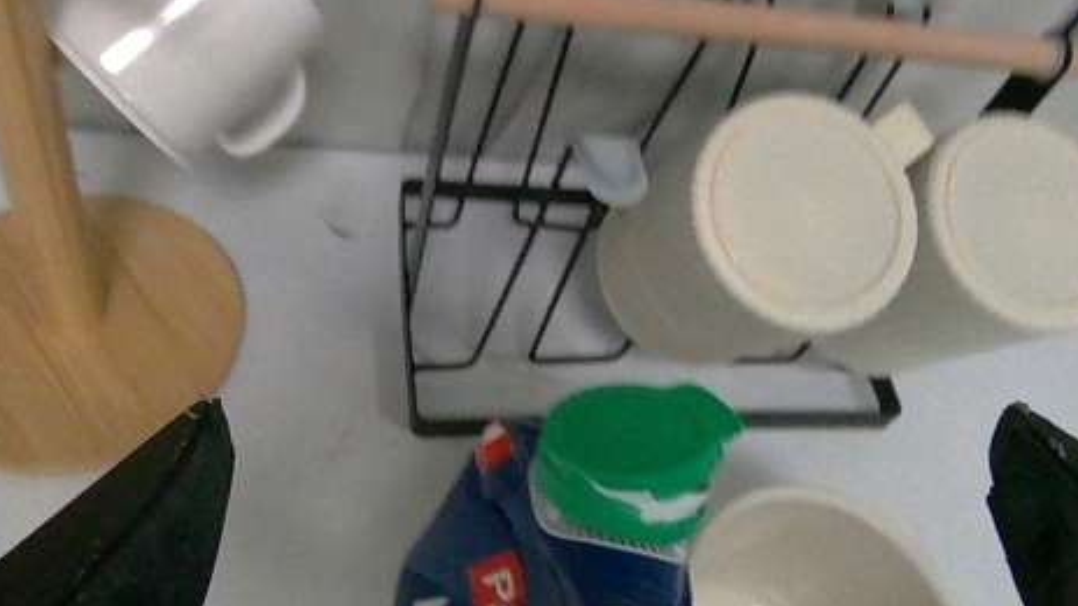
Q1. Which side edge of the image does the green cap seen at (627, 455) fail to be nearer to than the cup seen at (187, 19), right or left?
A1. left

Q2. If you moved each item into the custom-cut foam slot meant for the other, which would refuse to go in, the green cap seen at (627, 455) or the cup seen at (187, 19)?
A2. the cup

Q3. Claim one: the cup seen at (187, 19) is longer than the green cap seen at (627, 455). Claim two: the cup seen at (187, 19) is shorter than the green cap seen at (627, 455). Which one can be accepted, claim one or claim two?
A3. claim one

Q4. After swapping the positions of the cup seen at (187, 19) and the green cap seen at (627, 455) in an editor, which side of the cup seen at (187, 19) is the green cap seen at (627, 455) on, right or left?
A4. left

